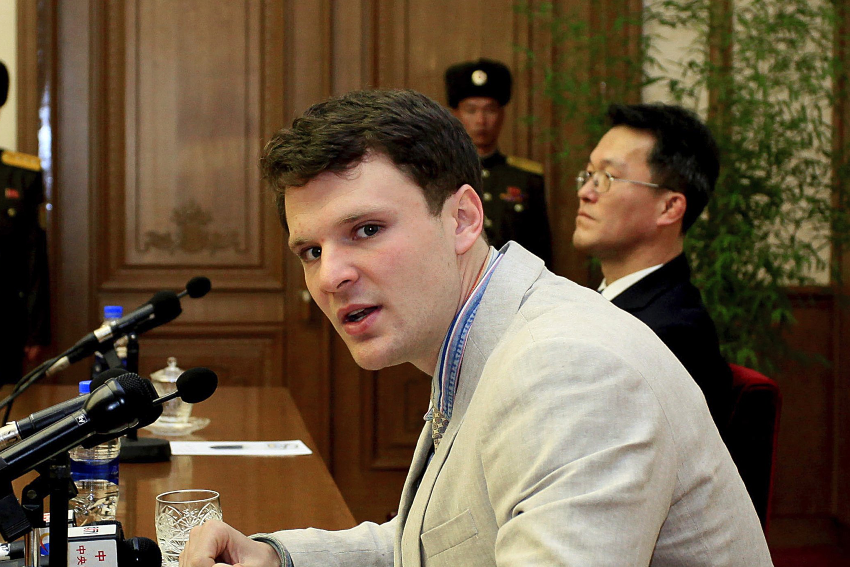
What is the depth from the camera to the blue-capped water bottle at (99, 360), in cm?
416.4
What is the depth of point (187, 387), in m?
3.18
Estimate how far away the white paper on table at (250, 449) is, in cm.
424.9
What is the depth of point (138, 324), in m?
3.90
